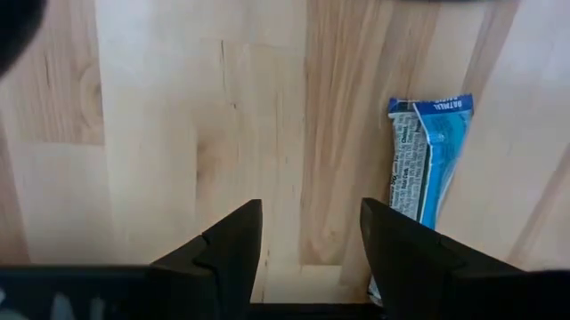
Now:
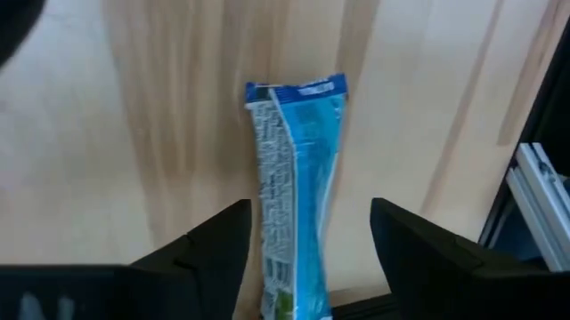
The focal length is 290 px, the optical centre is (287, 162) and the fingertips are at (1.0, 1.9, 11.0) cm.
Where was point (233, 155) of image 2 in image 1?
[370, 152]
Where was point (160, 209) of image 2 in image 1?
[311, 188]
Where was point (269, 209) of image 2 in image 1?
[398, 196]
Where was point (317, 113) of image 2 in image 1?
[448, 123]
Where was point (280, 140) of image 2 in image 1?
[417, 142]
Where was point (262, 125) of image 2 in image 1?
[402, 130]
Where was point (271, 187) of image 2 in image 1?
[403, 178]
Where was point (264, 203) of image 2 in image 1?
[394, 191]
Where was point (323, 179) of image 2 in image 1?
[447, 175]
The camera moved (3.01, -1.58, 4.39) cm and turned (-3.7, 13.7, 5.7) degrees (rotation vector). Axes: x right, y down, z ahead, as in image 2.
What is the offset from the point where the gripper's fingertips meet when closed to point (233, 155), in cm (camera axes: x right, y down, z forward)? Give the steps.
Same point in image 1: (370, 152)
Lens distortion: small
With the camera's turn undone = (370, 152) rotated by (3.7, -13.7, -5.7) degrees = (297, 129)
Disparity in x = 297 - 233 = 64 px
Pixels from centre = 297 - 287 = 10 px
Depth = (focal length * move right - pixels from centre * move ahead) / disparity = (290 * 3.01 - 10 * 4.39) / 64 = (872.9 - 43.9) / 64 = 829 / 64 = 13.0 cm
Right of the camera = (x - centre x) * depth / focal length = (233 - 287) * 13.0 / 290 = -2.4 cm
Down from the camera = (y - centre y) * depth / focal length = (155 - 162) * 13.0 / 290 = -0.3 cm
From the fingertips = (right, down, depth) - fingertips = (-2.4, -0.3, 13.0) - (1.0, 1.9, 11.0) = (-3.4, -2.2, 2.0) cm
Is that point where the fingertips would close? no
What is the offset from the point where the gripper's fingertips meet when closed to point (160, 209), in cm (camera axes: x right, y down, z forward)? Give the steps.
Same point in image 1: (311, 188)
Lens distortion: small
With the camera's turn undone = (311, 188) rotated by (3.7, -13.7, -5.7) degrees = (243, 170)
Disparity in x = 243 - 160 = 83 px
Pixels from centre = 243 - 287 = -44 px
Depth = (focal length * move right - pixels from centre * move ahead) / disparity = (290 * 3.01 - (-44) * 4.39) / 83 = (872.9 - (-193.16)) / 83 = 1066.06 / 83 = 12.8 cm
Right of the camera = (x - centre x) * depth / focal length = (160 - 287) * 12.8 / 290 = -5.6 cm
Down from the camera = (y - centre y) * depth / focal length = (209 - 162) * 12.8 / 290 = 2.1 cm
From the fingertips = (right, down, depth) - fingertips = (-5.6, 2.1, 12.8) - (1.0, 1.9, 11.0) = (-6.6, 0.2, 1.8) cm
Is that point where the fingertips would close? no
